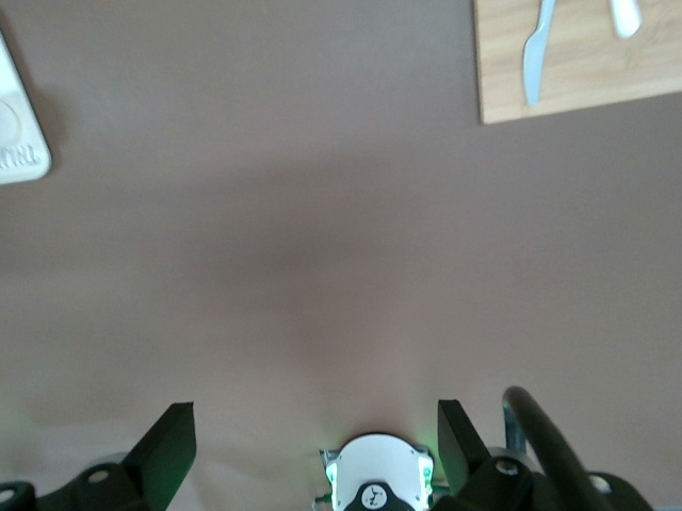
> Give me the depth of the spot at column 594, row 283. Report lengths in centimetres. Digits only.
58.0
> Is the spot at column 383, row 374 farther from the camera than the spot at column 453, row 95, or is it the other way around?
spot at column 383, row 374
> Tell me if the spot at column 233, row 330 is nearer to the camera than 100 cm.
yes
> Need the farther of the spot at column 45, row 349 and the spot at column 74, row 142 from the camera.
spot at column 45, row 349
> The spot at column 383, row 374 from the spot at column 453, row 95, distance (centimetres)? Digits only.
42.2
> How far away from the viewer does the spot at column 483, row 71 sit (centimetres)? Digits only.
48.0
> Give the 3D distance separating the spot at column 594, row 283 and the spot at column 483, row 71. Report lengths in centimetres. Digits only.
33.5
